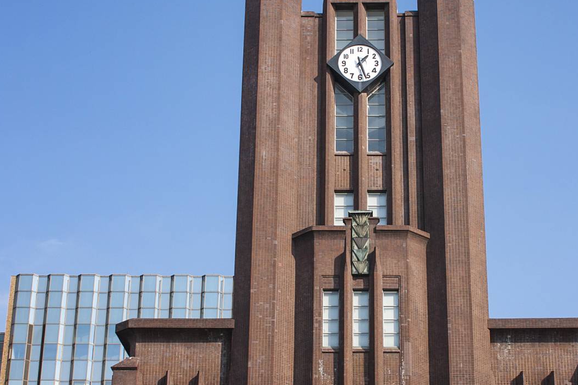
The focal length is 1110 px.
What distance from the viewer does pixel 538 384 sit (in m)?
38.1

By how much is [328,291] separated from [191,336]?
5.11m

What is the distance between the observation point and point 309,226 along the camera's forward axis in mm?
40242

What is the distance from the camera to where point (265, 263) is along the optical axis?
39342 mm

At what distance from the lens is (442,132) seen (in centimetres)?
4100

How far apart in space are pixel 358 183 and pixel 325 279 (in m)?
4.07

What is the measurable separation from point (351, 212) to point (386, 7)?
9242mm

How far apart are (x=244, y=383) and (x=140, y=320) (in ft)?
15.8

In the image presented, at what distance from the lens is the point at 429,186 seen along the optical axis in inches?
1599

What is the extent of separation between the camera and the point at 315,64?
43.5m

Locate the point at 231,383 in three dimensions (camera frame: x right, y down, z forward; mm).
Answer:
(-1984, 6596, 38277)

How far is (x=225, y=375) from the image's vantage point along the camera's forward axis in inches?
1525

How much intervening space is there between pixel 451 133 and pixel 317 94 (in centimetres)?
555

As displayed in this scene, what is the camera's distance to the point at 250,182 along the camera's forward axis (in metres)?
40.8

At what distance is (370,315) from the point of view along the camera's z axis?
3824 centimetres

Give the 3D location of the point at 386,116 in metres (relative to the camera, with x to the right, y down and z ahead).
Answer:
(3.72, -2.88, 42.32)

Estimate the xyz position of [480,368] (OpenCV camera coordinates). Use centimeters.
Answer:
(660, 605, 3772)

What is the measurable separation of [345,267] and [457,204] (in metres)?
4.75
